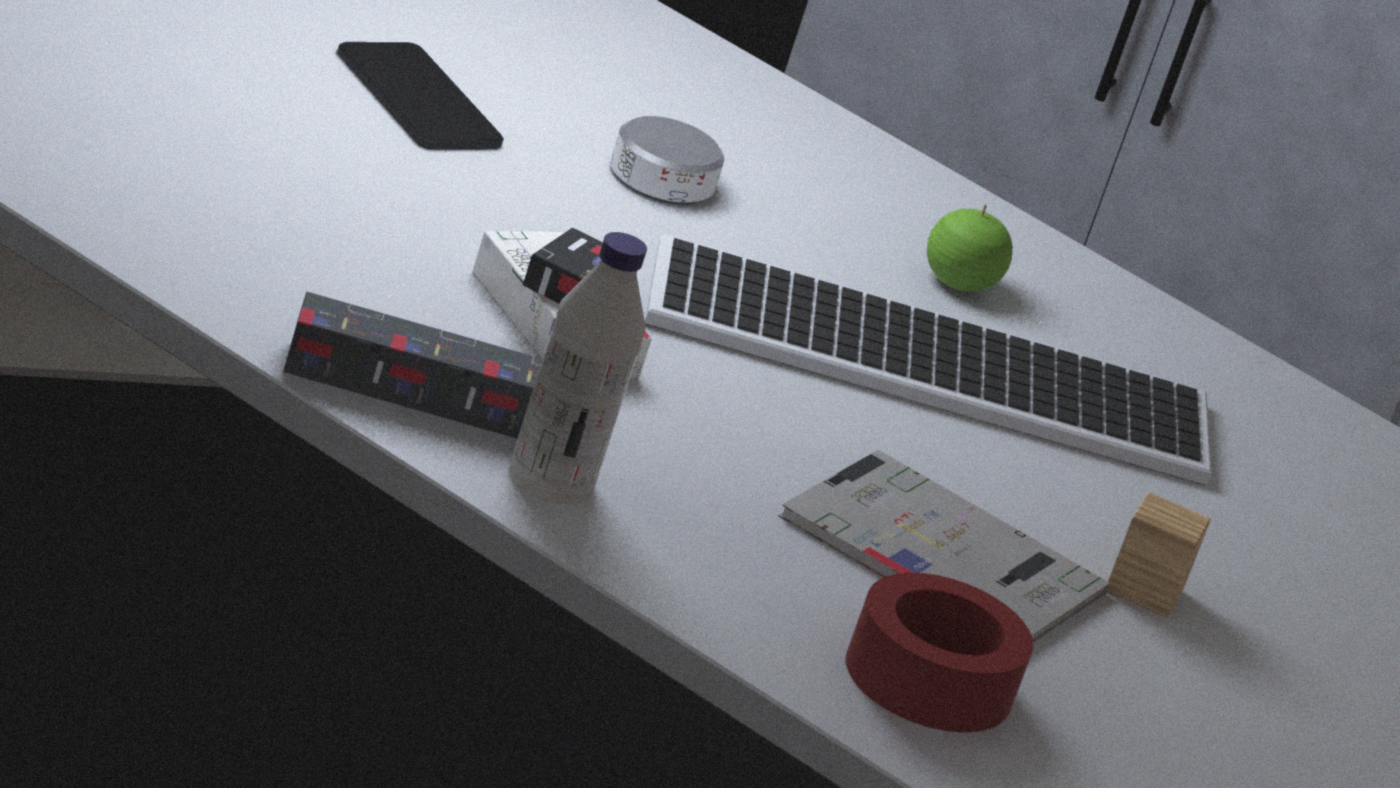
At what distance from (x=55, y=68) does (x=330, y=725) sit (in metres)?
1.022

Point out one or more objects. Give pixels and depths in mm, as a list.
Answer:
- keyboard (930,359): 3561 mm

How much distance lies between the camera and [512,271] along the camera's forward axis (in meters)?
3.460

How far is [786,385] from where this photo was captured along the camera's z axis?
3.497 m

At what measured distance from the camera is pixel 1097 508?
11.385 feet

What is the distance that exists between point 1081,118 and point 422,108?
1.174 meters

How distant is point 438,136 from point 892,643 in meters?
0.726

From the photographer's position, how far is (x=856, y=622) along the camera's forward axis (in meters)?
3.232

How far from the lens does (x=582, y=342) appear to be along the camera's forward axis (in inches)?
125.90

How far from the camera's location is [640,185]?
12.119 ft

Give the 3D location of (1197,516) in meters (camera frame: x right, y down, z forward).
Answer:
(0.349, 0.086, 3.366)

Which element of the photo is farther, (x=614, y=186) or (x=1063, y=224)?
(x=1063, y=224)

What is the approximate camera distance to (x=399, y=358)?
3292 millimetres

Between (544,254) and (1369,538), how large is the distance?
653 millimetres

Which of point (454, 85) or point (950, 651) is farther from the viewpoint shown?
point (454, 85)

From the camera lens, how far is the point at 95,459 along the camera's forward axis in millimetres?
4739

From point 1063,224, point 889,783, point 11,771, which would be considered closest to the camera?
point 889,783

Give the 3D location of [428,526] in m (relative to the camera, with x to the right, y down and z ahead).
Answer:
(-0.273, 0.133, 4.810)
